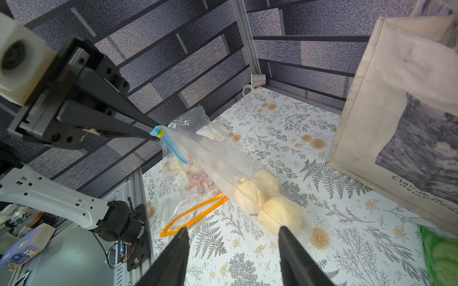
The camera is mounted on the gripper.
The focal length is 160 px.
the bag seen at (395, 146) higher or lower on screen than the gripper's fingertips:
higher
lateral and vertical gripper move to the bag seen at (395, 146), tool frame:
279mm to the right and 38mm down
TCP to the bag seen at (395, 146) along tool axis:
184mm
